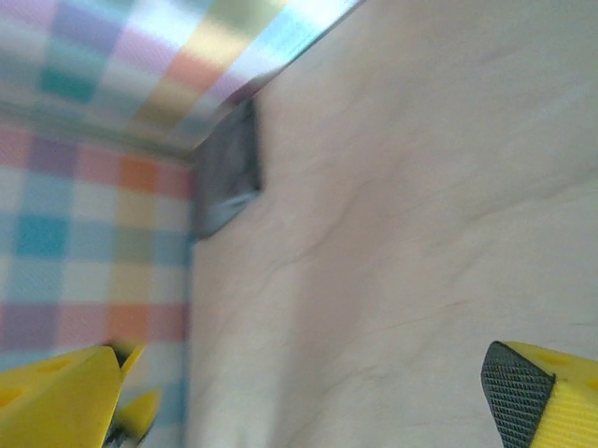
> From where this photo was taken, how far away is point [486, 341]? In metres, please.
About 0.331m.
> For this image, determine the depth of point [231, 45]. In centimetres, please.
About 60.4cm.
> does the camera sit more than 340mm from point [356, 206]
Yep.
